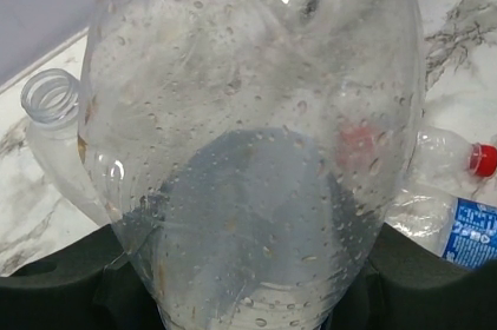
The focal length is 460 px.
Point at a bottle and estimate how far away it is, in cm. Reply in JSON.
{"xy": [50, 93], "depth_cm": 30.0}
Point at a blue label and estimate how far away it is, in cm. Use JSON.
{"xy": [488, 232], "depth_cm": 38.6}
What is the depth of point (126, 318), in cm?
8.2
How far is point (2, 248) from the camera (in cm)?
48.4
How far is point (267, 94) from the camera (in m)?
0.062
